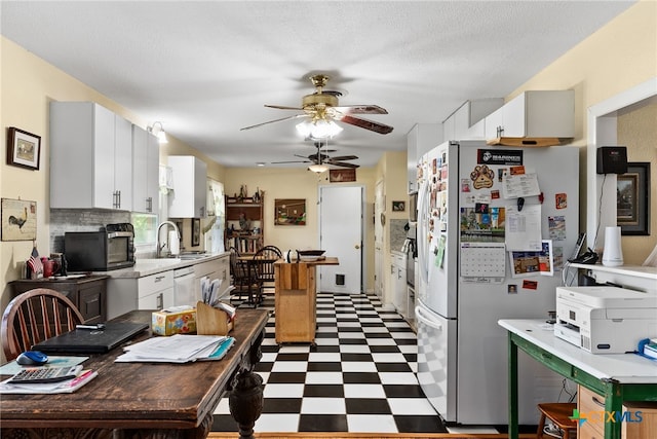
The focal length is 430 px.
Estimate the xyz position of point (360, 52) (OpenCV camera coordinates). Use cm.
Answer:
(22, -115, 295)

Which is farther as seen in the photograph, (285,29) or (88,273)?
(88,273)

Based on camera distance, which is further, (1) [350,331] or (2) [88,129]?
(1) [350,331]

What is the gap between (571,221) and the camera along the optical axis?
2717mm

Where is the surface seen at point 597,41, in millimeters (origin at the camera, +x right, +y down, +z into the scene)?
(1659, -1093, 2627)

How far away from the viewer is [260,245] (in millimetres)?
8500

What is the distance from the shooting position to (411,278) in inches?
211

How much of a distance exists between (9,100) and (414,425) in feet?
11.2

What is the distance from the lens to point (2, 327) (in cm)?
155

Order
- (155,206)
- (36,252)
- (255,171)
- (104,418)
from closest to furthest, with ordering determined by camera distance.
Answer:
(104,418), (36,252), (155,206), (255,171)

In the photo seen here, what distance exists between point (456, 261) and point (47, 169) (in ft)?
10.1

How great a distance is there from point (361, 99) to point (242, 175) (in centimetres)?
503

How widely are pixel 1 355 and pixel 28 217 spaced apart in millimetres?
925

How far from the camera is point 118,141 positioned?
147 inches

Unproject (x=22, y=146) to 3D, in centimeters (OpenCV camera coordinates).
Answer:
(-210, -50, 293)

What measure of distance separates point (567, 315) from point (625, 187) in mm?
1263

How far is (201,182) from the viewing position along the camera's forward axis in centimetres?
604

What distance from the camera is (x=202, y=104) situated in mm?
4180

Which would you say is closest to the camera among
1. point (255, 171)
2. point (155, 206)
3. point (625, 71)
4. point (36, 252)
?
point (625, 71)

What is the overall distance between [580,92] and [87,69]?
3.59 metres

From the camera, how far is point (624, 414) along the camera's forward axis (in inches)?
65.1

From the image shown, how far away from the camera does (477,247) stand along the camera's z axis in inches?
106

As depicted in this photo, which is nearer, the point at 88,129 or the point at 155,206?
the point at 88,129
